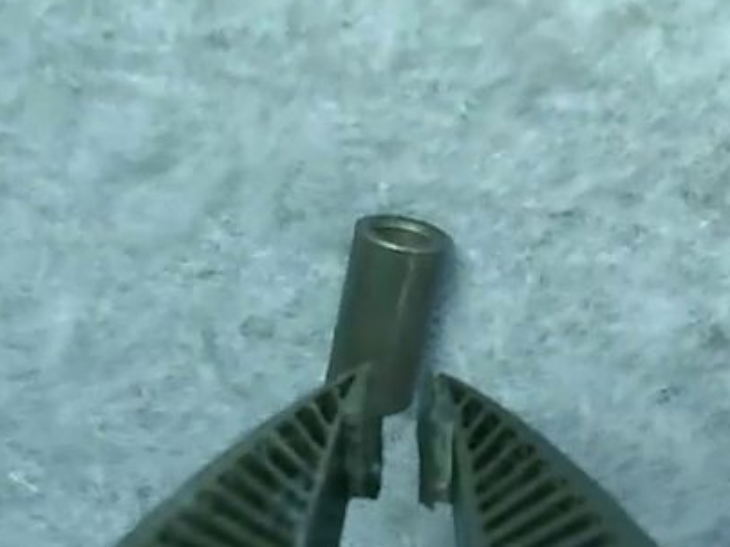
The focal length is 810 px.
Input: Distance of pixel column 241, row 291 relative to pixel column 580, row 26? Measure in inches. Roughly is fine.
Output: 3
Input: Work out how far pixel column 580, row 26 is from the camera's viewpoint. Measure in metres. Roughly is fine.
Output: 0.13
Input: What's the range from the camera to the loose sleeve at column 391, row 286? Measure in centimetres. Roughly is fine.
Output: 14
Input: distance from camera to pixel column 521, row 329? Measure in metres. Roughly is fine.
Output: 0.16
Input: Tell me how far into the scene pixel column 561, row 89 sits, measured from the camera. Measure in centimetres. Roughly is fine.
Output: 14
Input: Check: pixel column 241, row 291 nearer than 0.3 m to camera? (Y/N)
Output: Y
